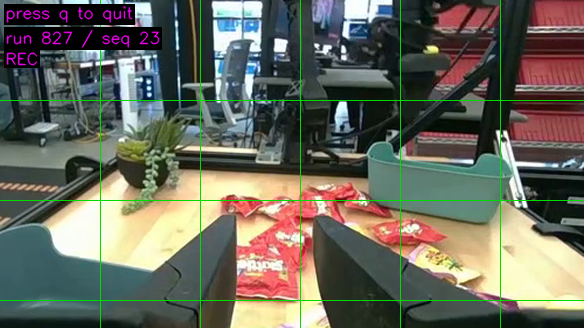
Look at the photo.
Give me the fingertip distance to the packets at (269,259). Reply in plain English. Around 31.6 cm, I'd say.
